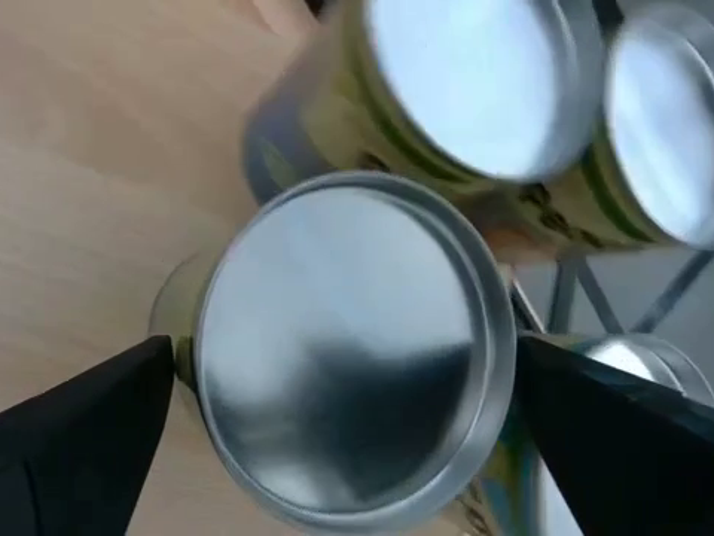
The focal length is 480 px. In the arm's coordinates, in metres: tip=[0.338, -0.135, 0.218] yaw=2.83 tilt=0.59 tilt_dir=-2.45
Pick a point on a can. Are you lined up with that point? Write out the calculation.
Can: at (342, 350)
Going straight down, the gripper lands at: (349, 352)
Gap right in the picture ≈ -0.003 m
Gap up in the picture ≈ 0.000 m
Picture right, in the arm's axes = (cos(yaw), sin(yaw)) = (cos(2.83), sin(2.83)) = (-0.952, 0.307)
Picture up, in the arm's axes = (-sin(yaw), cos(yaw)) = (-0.307, -0.952)
Move = gap right · picture right + gap up · picture up = -0.003 · (-0.952, 0.307) + 0.000 · (-0.307, -0.952) = (0.003, -0.001) m
Goal = tip + move = (0.338, -0.135) + (0.003, -0.001) = (0.341, -0.136) m
Length of the move = √(0.003² + (-0.001)²) = 0.003 m
Lined up (within 0.02 m)? 0.003 < 0.02, so yes
